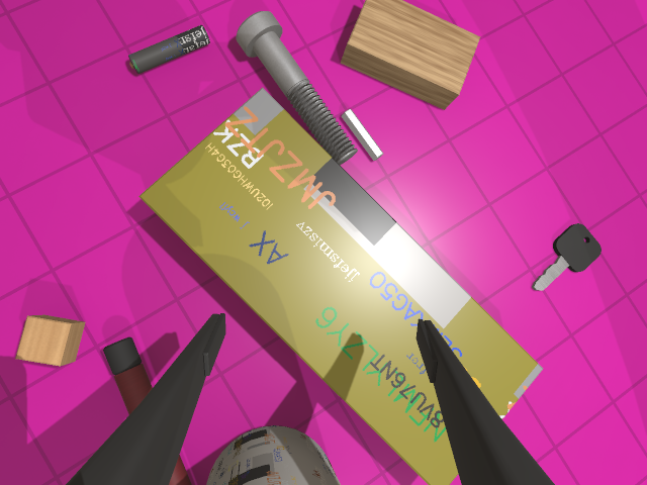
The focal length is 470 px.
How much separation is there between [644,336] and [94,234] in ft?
1.06

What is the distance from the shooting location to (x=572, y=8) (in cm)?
30.9

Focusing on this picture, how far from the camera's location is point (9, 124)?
0.818ft

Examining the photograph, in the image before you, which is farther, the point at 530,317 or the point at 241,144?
the point at 530,317

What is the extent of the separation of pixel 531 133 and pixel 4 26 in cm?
30.9

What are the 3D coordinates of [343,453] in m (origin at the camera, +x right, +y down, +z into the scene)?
(0.011, 0.113, 0.252)

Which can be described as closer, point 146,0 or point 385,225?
point 385,225

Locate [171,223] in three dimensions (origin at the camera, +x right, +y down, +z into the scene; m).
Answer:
(-0.072, -0.009, 0.223)

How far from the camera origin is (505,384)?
0.24m

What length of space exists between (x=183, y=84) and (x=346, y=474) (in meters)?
0.23

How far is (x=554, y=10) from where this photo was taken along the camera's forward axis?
307mm

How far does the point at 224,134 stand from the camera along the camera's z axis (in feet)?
0.76

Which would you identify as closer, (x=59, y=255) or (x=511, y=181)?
(x=59, y=255)

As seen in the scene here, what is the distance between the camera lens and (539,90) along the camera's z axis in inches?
11.72

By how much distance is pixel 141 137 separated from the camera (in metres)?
0.26

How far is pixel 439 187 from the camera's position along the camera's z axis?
279mm

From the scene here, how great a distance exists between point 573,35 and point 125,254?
0.31 metres
